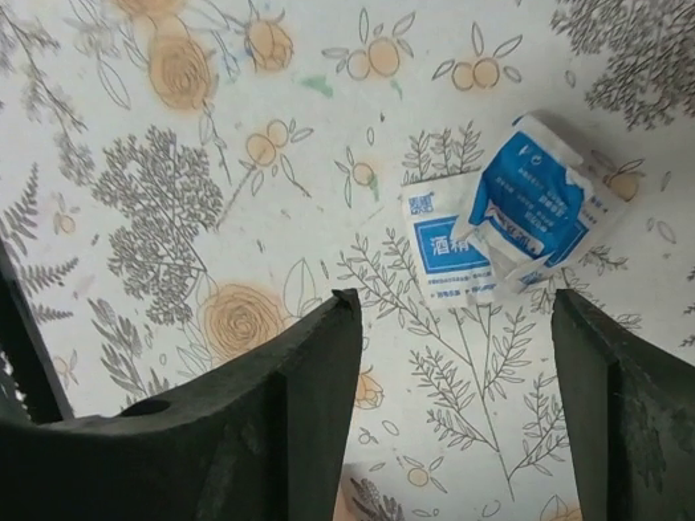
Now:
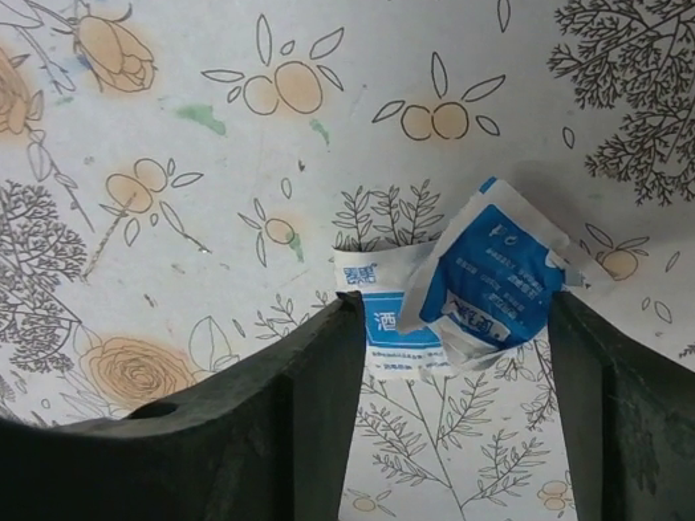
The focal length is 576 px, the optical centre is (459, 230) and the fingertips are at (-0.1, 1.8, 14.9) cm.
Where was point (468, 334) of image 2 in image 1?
[510, 245]
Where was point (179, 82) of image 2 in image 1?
[306, 60]
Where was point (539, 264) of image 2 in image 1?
[561, 183]
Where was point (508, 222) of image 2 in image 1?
[532, 143]
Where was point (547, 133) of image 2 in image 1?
[554, 76]
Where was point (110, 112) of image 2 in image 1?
[258, 86]
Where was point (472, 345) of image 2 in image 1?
[513, 260]
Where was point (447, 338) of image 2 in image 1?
[492, 255]
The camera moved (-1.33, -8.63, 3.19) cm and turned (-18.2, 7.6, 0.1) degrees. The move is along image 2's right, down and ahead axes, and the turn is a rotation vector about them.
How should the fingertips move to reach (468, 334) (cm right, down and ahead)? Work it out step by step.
Match in image 1: (510, 245)
Lens distortion: small
With the camera's turn undone = (510, 245) rotated by (18.2, -7.6, -0.1) degrees = (433, 57)
Disparity in y = 57 - 334 = -277 px
Pixels from centre = 57 - 230 = -173 px
Depth = (focal length * move down - pixels from centre * move ahead) / disparity = (576 * (-8.63) - (-173) * 3.19) / (-277) = (-4970.88 - (-551.87)) / (-277) = -4419.01 / (-277) = 16.0 cm
Right of the camera = (x - centre x) * depth / focal length = (468 - 459) * 16.0 / 576 = 0.2 cm
Down from the camera = (y - centre y) * depth / focal length = (334 - 230) * 16.0 / 576 = 2.9 cm
From the fingertips = (right, down, depth) - fingertips = (0.2, 2.9, 16.0) - (-0.1, 1.8, 14.9) = (0.3, 1.1, 1.1) cm
Between the fingers? maybe
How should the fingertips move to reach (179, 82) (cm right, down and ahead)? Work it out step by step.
Match in image 1: (306, 60)
Lens distortion: small
With the camera's turn undone = (306, 60) rotated by (18.2, -7.6, -0.1) degrees = (185, -184)
Disparity in y = -184 - 82 = -266 px
Pixels from centre = -184 - 230 = -414 px
Depth = (focal length * move down - pixels from centre * move ahead) / disparity = (576 * (-8.63) - (-414) * 3.19) / (-266) = (-4970.88 - (-1320.66)) / (-266) = -3650.22 / (-266) = 13.7 cm
Right of the camera = (x - centre x) * depth / focal length = (179 - 459) * 13.7 / 576 = -6.7 cm
Down from the camera = (y - centre y) * depth / focal length = (82 - 230) * 13.7 / 576 = -3.5 cm
From the fingertips = (right, down, depth) - fingertips = (-6.7, -3.5, 13.7) - (-0.1, 1.8, 14.9) = (-6.6, -5.3, -1.2) cm
Between the fingers? no
